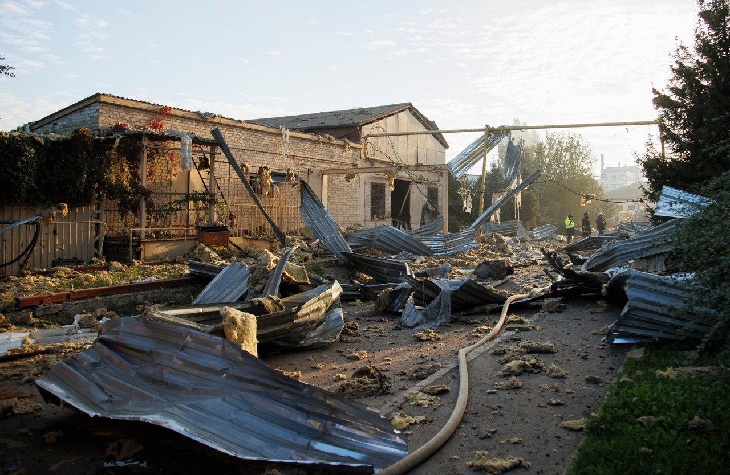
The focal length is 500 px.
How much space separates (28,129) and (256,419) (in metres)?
15.5

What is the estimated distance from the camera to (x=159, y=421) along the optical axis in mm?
3184

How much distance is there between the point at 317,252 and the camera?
46.2 feet

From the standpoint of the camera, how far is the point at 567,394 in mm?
4398

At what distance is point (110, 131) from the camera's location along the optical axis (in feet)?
41.6

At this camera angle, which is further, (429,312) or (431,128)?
(431,128)

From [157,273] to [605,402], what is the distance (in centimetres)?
904

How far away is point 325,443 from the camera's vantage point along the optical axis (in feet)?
10.5

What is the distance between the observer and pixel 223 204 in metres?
14.7

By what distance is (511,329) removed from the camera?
22.9 ft

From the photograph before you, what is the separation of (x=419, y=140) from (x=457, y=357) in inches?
898

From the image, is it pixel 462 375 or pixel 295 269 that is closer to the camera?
pixel 462 375

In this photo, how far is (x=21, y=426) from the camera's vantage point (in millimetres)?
3805

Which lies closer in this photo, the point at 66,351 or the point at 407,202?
the point at 66,351

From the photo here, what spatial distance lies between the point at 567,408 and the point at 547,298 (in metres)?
4.84

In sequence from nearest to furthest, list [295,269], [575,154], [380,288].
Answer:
[295,269] < [380,288] < [575,154]

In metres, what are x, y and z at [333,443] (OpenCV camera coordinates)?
(-0.20, 1.32, 3.23)

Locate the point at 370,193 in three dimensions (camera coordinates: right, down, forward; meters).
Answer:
(0.28, -2.05, 23.75)

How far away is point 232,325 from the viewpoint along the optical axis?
15.3ft

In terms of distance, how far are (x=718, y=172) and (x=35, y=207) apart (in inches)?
570

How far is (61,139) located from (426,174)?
1923 centimetres

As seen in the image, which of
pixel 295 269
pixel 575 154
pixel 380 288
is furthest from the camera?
pixel 575 154

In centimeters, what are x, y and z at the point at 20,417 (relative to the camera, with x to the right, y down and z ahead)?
(-271, 142, 397)
